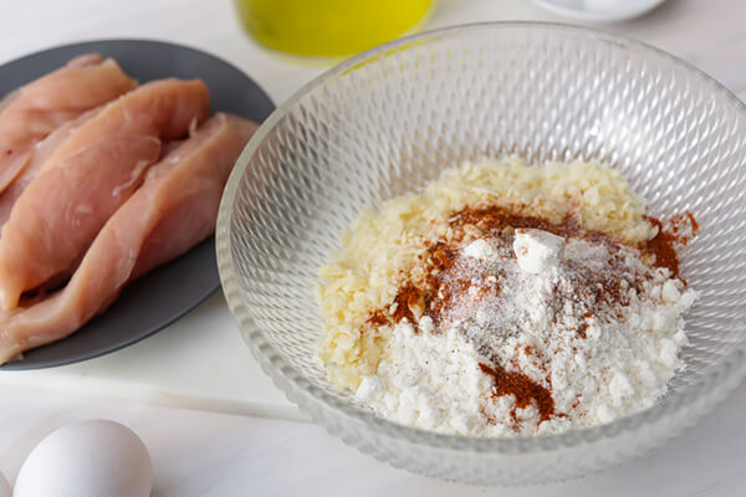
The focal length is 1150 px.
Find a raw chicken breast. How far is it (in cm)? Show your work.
Pixel: (143, 116)
Edges: (44, 165), (208, 93)
Size in the image = √((208 - 44)² + (165 - 93)²) = 179 px
True size ≈ 8.5 cm
Distance from the camera = focal length · true size / size in the image = 1150 · 8.5 / 179 = 54.6 cm
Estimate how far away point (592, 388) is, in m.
0.406
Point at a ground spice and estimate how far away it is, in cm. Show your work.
Pixel: (520, 390)
Edges: (479, 364), (553, 413)
Size in the image = √((553 - 479)² + (413 - 364)²) = 89 px
True size ≈ 3.1 cm
Distance from the camera = focal length · true size / size in the image = 1150 · 3.1 / 89 = 40.1 cm
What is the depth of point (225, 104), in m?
0.588
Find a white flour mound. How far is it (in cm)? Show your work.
Pixel: (535, 339)
Edges: (356, 392), (694, 297)
Size in the image = √((694 - 356)² + (392 - 297)²) = 351 px
True size ≈ 12.7 cm
Distance from the camera = focal length · true size / size in the image = 1150 · 12.7 / 351 = 41.6 cm
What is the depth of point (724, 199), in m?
0.473
